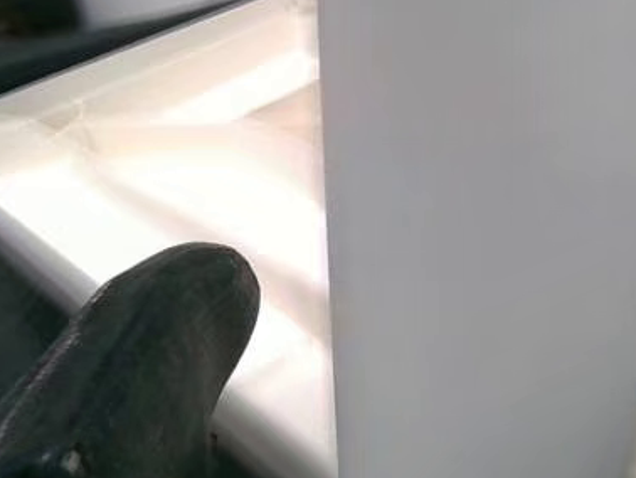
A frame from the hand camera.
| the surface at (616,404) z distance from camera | 2.8 inches |
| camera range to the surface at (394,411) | 2.7 inches |
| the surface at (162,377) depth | 2.8 inches |
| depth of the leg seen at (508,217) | 2.2 inches |
